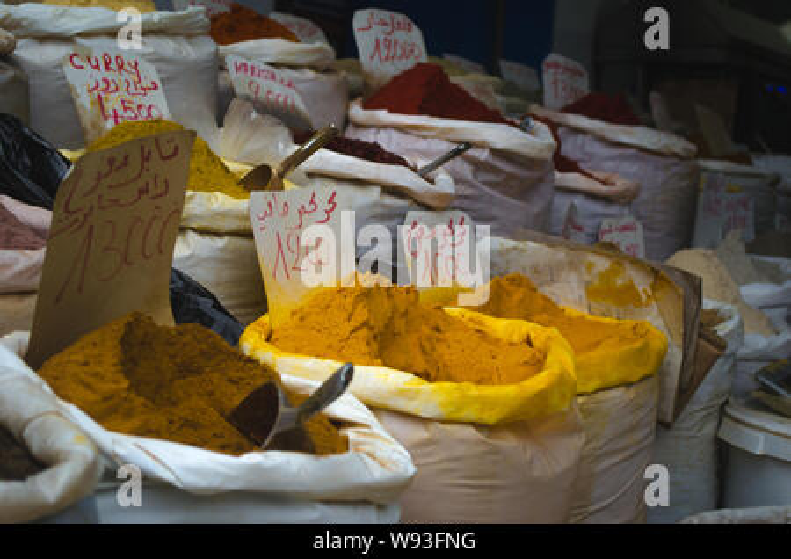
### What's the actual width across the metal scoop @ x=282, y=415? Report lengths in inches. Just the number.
3.3

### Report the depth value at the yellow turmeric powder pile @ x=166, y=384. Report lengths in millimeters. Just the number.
1573

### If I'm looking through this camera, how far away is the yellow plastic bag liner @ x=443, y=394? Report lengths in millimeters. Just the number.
1705

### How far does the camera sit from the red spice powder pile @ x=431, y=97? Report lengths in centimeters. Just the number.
300.8

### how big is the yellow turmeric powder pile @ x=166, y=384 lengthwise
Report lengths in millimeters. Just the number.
345

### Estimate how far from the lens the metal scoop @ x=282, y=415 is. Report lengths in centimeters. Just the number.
146.5

